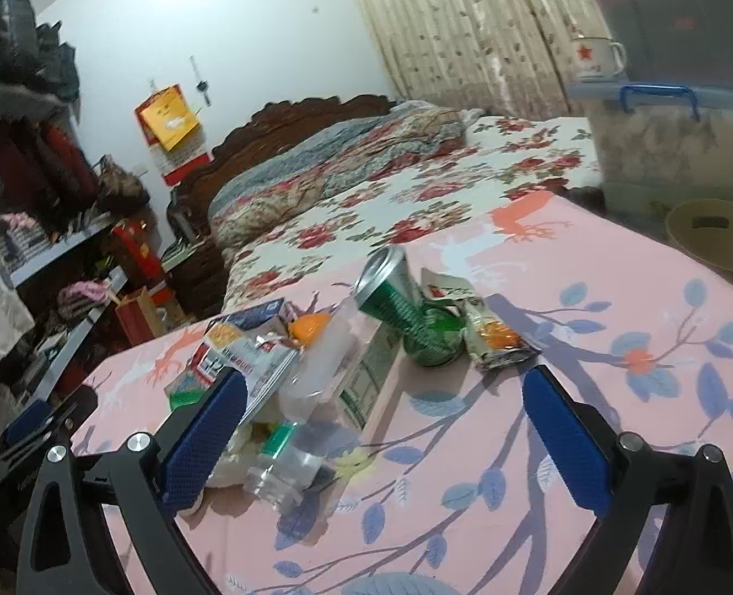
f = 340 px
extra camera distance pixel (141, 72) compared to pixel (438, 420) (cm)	137.9
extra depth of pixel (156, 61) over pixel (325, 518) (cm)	143.2
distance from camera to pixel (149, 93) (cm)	170.6
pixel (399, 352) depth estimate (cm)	32.3
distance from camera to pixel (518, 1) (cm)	89.5
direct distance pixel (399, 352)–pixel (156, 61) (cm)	265.2
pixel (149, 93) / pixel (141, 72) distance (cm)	20.5
